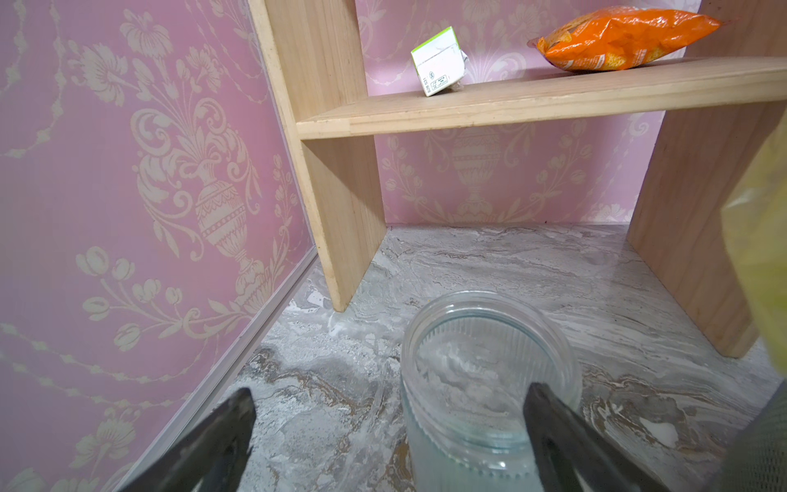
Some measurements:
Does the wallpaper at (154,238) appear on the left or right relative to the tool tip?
left
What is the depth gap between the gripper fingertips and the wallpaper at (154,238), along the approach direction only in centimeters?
20.3 cm
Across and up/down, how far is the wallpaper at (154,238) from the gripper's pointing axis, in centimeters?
left by 25.3 cm, down by 4.2 cm
